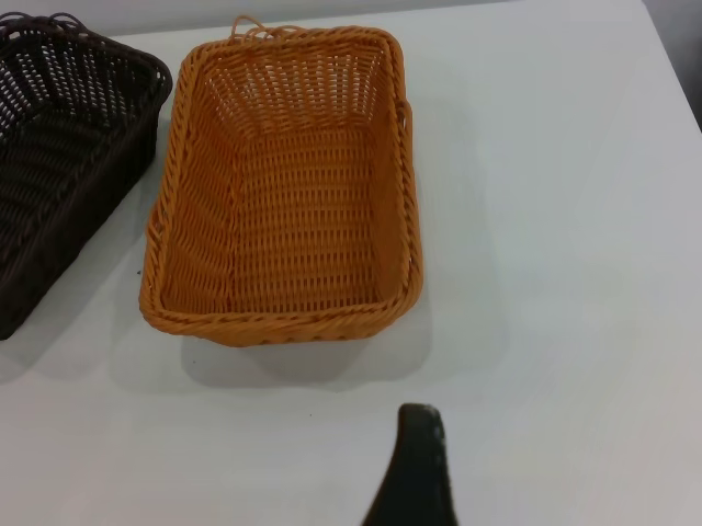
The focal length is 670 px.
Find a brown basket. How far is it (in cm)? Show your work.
Location: (283, 227)
Edge pixels: (164, 177), (414, 194)
Apparent size = √((414 - 164)² + (194 - 177)²) = 251 px
Physical size ≈ 20.1 cm
Depth = focal length × physical size / apparent size = 670 × 20.1 / 251 = 53.7 cm
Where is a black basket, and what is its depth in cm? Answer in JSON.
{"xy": [83, 95], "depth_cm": 68.8}
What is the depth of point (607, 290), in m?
0.530
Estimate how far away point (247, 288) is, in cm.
56.0
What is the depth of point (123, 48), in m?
0.627
